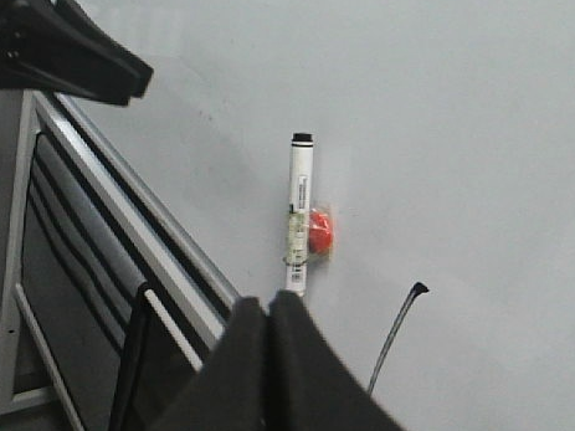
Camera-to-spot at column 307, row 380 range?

Approx. 8.3 cm.

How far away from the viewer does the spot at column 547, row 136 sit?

Approx. 29.2 cm.

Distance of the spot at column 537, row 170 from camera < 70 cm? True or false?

True.

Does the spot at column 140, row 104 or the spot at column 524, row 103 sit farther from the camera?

The spot at column 140, row 104.

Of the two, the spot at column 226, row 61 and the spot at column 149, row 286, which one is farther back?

The spot at column 149, row 286.

